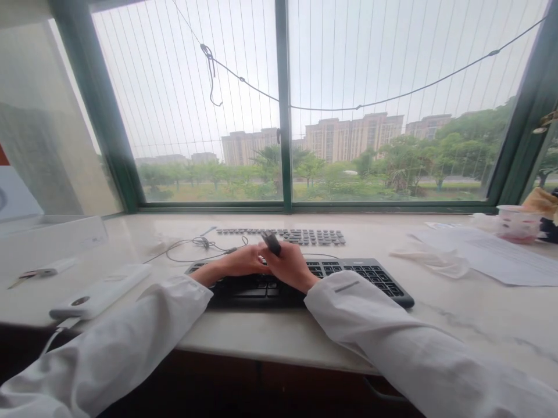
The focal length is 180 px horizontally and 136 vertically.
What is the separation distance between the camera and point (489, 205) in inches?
32.21

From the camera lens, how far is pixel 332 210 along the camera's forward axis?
92.4 centimetres

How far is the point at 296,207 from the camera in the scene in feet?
3.02

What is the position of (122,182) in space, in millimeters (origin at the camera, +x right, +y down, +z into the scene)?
(-913, -201, 1044)

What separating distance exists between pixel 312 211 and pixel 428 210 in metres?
0.55

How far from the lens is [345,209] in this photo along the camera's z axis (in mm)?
921

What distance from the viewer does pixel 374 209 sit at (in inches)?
35.65

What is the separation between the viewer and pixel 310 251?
0.51 m

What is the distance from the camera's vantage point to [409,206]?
88.7 centimetres

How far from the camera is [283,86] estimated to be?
0.74m

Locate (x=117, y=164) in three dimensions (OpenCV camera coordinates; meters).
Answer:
(-0.899, -0.327, 0.992)

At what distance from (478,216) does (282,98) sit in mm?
967

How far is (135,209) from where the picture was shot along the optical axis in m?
1.13

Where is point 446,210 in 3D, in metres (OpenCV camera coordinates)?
(0.801, 0.008, 0.859)
